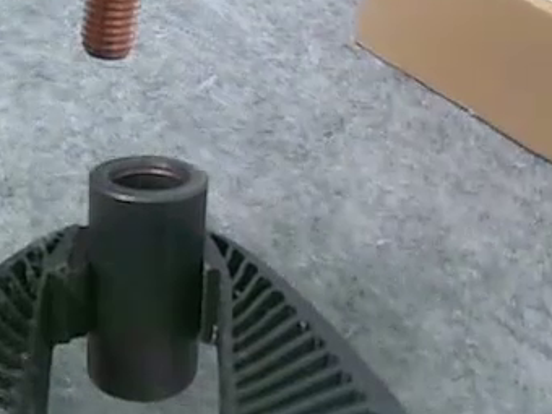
How long is the dark cylindrical metal sleeve seen at column 146, row 200 at its longest point? I need it in centimeters. Reply in plain English. -> It comes to about 4.2 centimeters.
From this photo, how wide is the dark cylindrical metal sleeve seen at column 146, row 200? I need it in centimeters. Reply in plain English. -> Approximately 1.9 centimeters.
From the camera, how far is the dark cylindrical metal sleeve seen at column 146, row 200? I need it in centimeters. Reply in plain English. -> It's roughly 11.6 centimeters from the lens.
